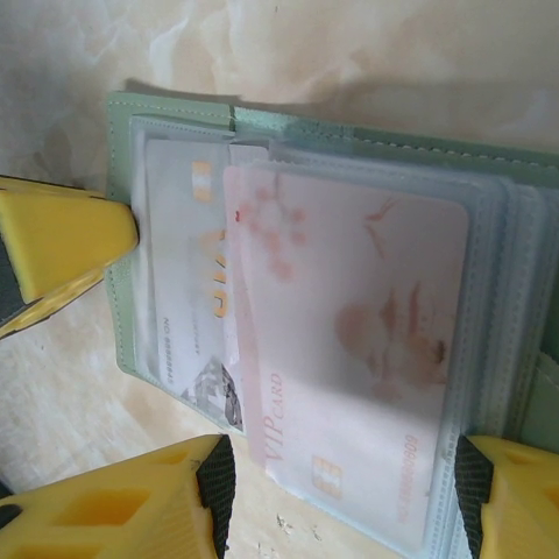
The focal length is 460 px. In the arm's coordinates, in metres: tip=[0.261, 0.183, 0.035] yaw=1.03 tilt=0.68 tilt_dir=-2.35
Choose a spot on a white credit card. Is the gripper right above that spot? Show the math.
White credit card: at (346, 270)
Where the gripper would land: (374, 435)
Offset right in the picture ≈ -0.005 m
Offset up in the picture ≈ 0.038 m
Picture right, in the arm's axes = (cos(yaw), sin(yaw)) = (cos(1.03), sin(1.03)) = (0.515, 0.857)
Picture up, in the arm's axes = (-sin(yaw), cos(yaw)) = (-0.857, 0.515)
Move = offset right * picture right + offset up * picture up = -0.005 * (0.515, 0.857) + 0.038 * (-0.857, 0.515) = (-0.035, 0.015) m
New position = tip + move = (0.261, 0.183) + (-0.035, 0.015) = (0.226, 0.198) m
Length of the move = sqrt((-0.035)^2 + 0.015^2) = 0.038 m
Lined up (within 0.02 m)? 0.038 >= 0.02, so no
